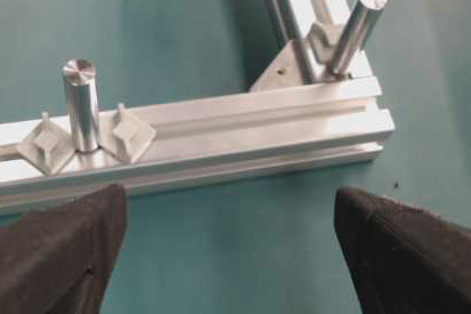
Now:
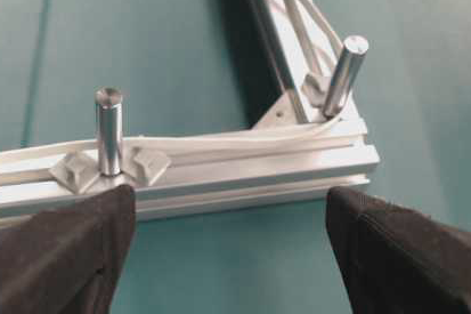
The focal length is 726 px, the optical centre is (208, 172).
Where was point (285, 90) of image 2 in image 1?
[288, 40]
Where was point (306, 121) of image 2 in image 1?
[311, 80]
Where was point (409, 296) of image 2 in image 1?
on the gripper
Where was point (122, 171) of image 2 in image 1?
[100, 147]
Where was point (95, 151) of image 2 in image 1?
[67, 123]
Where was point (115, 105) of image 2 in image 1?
[87, 81]
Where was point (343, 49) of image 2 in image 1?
[358, 3]
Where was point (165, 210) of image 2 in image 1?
[151, 186]
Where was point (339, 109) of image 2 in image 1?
[350, 66]
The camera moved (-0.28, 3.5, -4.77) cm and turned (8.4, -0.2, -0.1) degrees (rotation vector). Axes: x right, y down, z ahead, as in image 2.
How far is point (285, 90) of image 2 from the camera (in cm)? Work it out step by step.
In image 1: (288, 40)
Lens distortion: small
Without the rotation = (288, 40) rotated by (-8.4, 0.2, 0.1) degrees = (289, 148)
Shift in y = 148 − 90 = 58 px
Pixels from centre = 148 − 172 = -24 px
Depth = (focal length × move down − pixels from centre × move ahead) / shift = (726 × 3.5 − (-24) × (-4.77)) / 58 = (2541 − 114.48) / 58 = 2426.52 / 58 = 41.8 cm
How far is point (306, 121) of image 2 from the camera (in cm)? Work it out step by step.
In image 1: (311, 80)
Lens distortion: small
Without the rotation = (311, 80) rotated by (-8.4, 0.2, 0.1) degrees = (313, 187)
Shift in y = 187 − 121 = 66 px
Pixels from centre = 187 − 172 = 15 px
Depth = (focal length × move down − pixels from centre × move ahead) / shift = (726 × 3.5 − 15 × (-4.77)) / 66 = (2541 − (-71.55)) / 66 = 2612.55 / 66 = 39.6 cm
